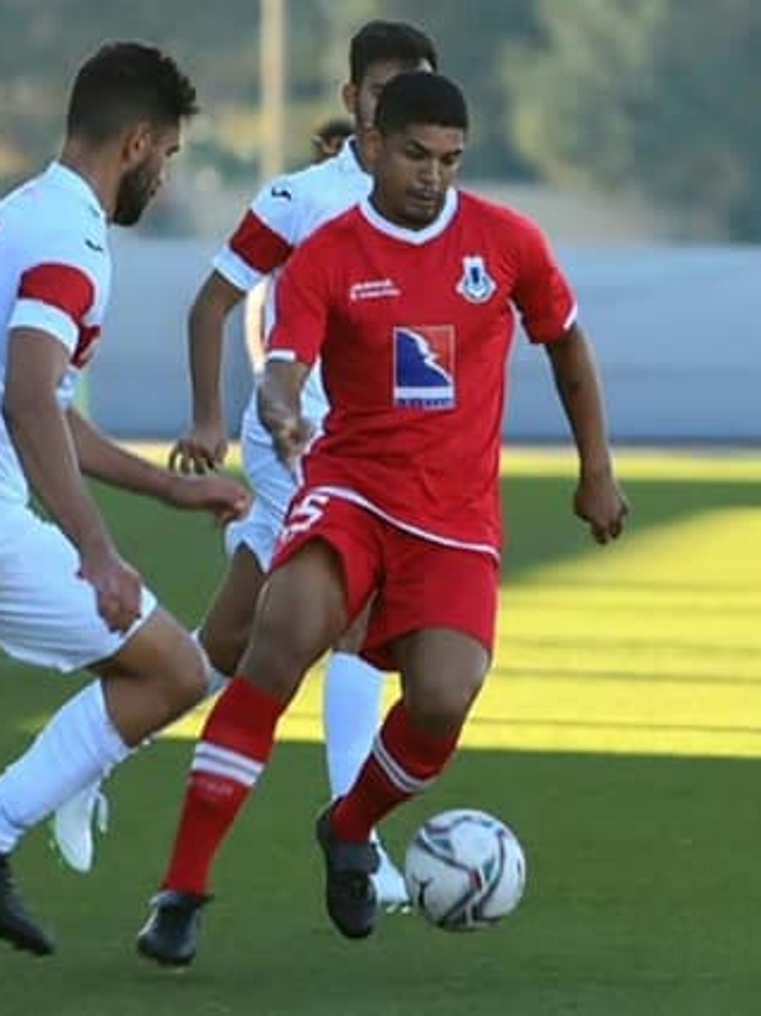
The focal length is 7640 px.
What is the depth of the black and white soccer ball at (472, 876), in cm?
1737.5
